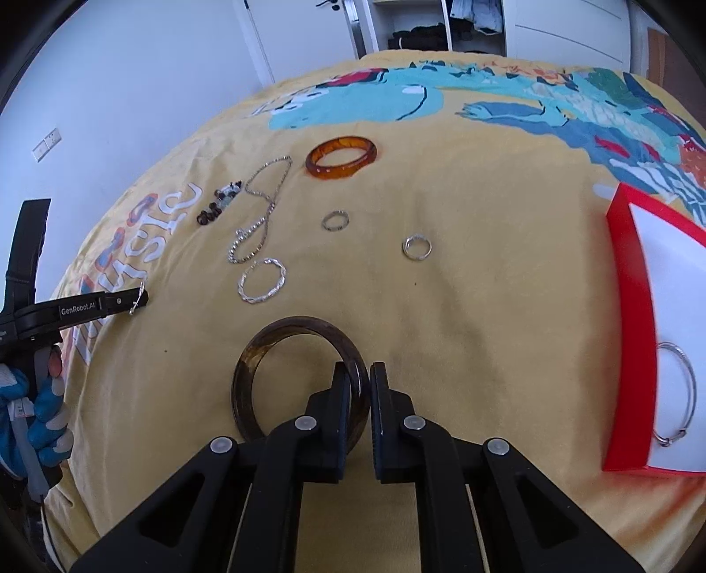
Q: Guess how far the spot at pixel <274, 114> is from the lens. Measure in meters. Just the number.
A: 0.437
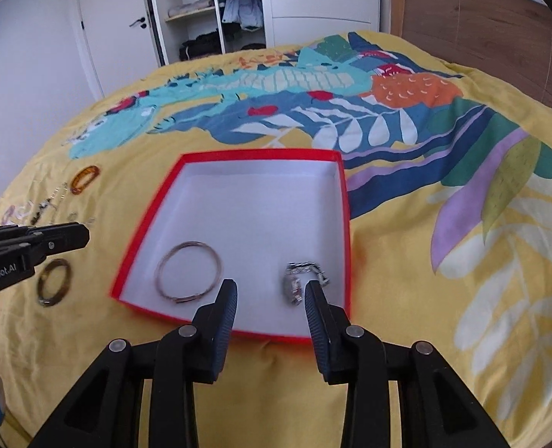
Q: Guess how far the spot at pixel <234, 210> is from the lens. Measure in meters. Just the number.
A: 0.266
